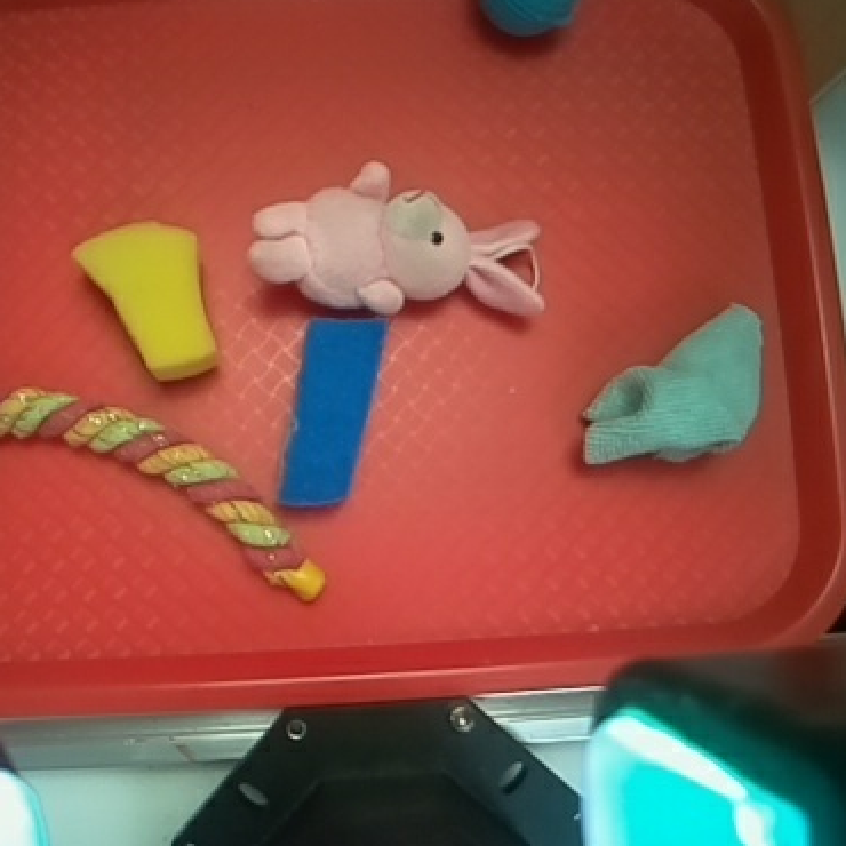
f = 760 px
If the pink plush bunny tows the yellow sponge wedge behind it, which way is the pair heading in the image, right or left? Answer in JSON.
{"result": "right"}
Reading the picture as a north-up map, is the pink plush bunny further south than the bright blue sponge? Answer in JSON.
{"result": "no"}
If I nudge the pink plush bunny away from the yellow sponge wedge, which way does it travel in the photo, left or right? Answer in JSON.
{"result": "right"}
